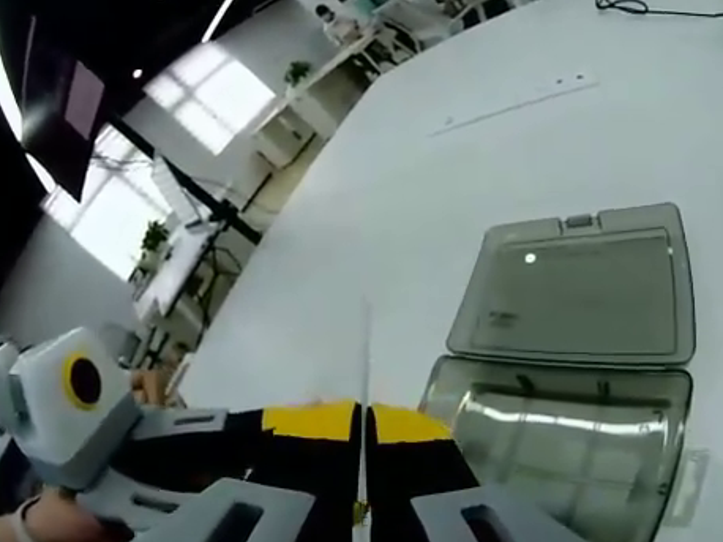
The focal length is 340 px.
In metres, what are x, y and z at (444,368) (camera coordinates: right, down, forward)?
(0.054, 0.064, 0.208)

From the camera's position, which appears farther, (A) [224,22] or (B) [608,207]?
(A) [224,22]

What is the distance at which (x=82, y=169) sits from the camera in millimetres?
686

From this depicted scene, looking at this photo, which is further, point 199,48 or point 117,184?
point 199,48

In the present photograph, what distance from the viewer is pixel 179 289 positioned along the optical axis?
710 mm

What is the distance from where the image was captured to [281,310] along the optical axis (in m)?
0.501

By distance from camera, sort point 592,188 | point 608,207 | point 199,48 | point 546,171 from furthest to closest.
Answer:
point 199,48
point 546,171
point 592,188
point 608,207

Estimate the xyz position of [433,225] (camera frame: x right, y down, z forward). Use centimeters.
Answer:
(8.2, -5.2, 37.3)

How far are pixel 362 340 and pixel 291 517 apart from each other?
296mm

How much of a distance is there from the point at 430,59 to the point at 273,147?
3.952 meters

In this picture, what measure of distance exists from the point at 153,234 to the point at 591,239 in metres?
3.334

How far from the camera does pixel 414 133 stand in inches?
21.95

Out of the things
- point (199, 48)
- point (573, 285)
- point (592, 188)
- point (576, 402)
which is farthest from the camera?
point (199, 48)

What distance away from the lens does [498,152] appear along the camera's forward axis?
1.196 ft

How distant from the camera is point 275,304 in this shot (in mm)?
531

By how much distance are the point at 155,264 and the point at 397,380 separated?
3063 mm

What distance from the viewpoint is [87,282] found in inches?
131.17

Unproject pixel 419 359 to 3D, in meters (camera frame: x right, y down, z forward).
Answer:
(0.049, 0.076, 0.278)

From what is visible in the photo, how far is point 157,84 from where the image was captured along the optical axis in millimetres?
3698

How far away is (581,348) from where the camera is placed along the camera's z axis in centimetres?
16.0

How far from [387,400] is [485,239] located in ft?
0.523

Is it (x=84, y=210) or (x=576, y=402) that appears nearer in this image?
(x=576, y=402)

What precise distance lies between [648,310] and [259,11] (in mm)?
6542
